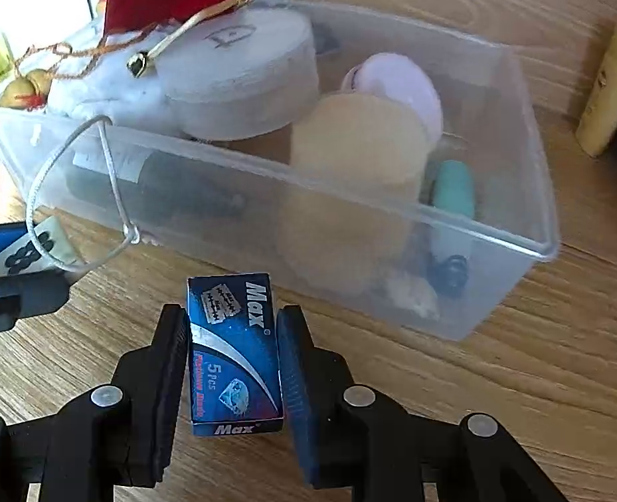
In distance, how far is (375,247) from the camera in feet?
0.465

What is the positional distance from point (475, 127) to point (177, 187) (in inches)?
7.75

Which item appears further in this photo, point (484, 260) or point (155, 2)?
point (155, 2)

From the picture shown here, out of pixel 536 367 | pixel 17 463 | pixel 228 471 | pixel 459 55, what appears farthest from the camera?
pixel 459 55

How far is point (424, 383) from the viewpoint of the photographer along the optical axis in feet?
0.539

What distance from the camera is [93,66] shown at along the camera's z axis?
0.150 m

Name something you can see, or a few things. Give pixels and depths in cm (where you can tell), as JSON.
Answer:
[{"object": "beige puff", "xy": [358, 147], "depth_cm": 14.6}, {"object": "tube", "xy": [610, 92]}, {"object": "box", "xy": [234, 354], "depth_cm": 11.4}, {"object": "dark bottle", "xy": [155, 174], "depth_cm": 14.8}]

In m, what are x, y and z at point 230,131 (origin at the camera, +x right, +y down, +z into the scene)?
(-0.028, -0.044, 0.145)

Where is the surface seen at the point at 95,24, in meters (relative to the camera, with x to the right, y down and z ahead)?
(-0.128, -0.141, 0.203)

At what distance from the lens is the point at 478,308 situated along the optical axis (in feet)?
0.497

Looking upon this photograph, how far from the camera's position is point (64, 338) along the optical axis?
16.2 centimetres

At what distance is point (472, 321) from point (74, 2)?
1.127 ft

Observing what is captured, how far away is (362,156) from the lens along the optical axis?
0.471ft

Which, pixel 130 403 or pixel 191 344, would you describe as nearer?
pixel 130 403

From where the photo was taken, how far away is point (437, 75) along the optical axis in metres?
0.232

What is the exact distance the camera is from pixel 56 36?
27.4 cm

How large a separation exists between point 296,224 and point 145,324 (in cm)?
8.4

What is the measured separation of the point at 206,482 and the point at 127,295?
0.094 meters
